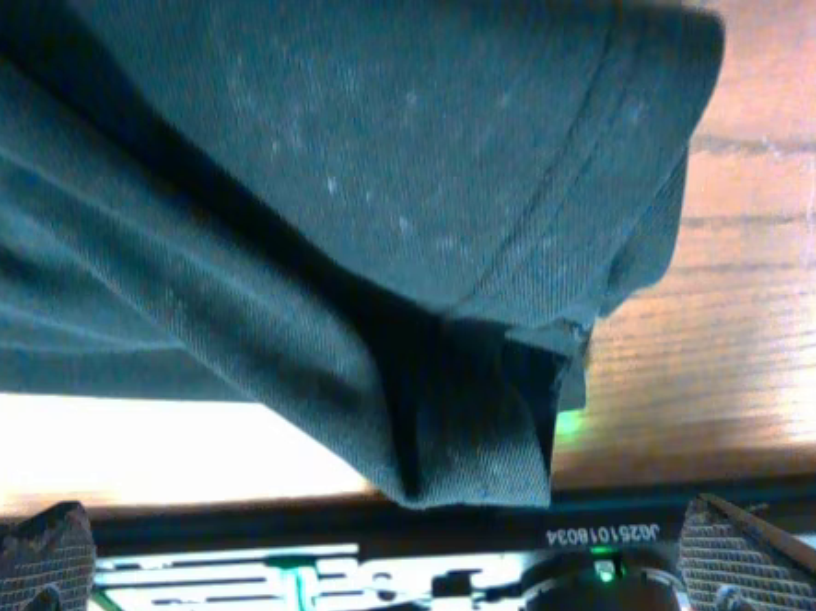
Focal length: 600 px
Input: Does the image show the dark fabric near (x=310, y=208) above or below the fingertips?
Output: above
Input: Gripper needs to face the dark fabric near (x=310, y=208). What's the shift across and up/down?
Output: left 1.5 cm / up 4.3 cm
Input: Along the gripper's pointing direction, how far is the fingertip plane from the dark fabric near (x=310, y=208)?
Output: 4.9 cm
